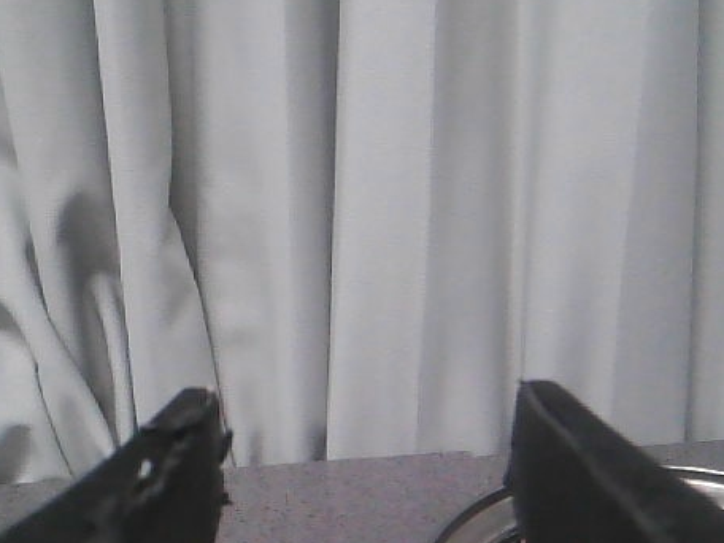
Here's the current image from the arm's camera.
From the camera, how far is the point at (67, 100)? Use cm. Return JSON.

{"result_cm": 59.7}

How far away does the point at (451, 304) sit from the point where this was shot? Use cm. Return JSON.

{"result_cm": 66.4}

Need depth of the point at (497, 272) from the camera. Use cm. Return JSON.

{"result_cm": 67.8}

What's the z-distance of the point at (470, 277) from the camera? Use cm. Return JSON.

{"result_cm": 66.4}

How far is the point at (99, 377) from me, looking through this camera? Use cm. Return JSON.

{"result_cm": 68.1}

the depth at the point at (369, 5)? Use cm. Return JSON.

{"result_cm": 59.2}

How far do you reckon the point at (497, 272) is from the point at (369, 5)? Use cm. Return JSON.

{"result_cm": 24.7}

